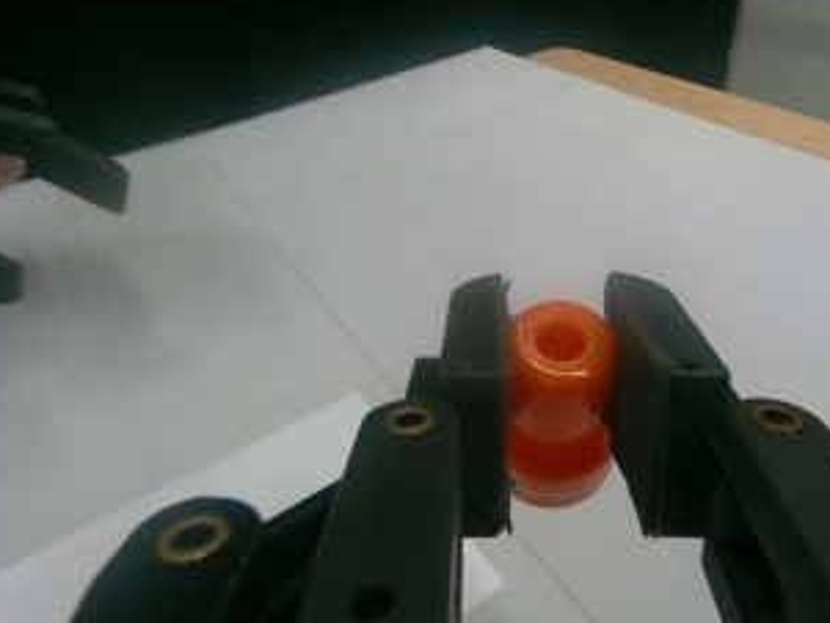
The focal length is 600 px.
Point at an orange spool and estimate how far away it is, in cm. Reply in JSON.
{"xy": [563, 343], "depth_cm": 9.7}
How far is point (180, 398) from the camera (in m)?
0.250
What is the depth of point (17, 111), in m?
0.265
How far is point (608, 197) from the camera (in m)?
0.354
